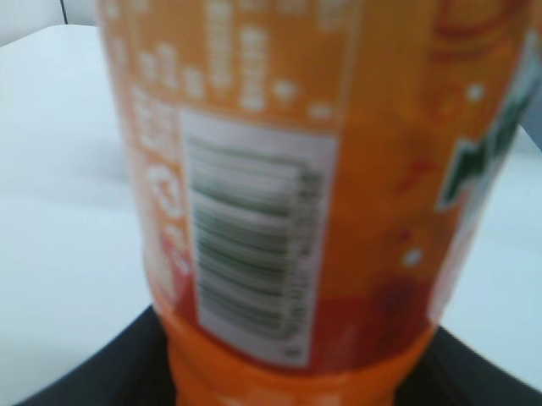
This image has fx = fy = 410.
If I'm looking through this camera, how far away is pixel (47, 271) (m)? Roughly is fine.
Close to 0.23 m.

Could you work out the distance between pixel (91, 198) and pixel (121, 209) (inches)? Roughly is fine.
The distance is about 1 in.

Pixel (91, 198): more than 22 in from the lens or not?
no

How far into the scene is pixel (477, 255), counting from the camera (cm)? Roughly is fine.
It's roughly 25 cm from the lens.

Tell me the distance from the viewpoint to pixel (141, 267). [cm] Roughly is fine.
24 cm, roughly.

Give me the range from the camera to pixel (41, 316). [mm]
The depth is 207 mm.

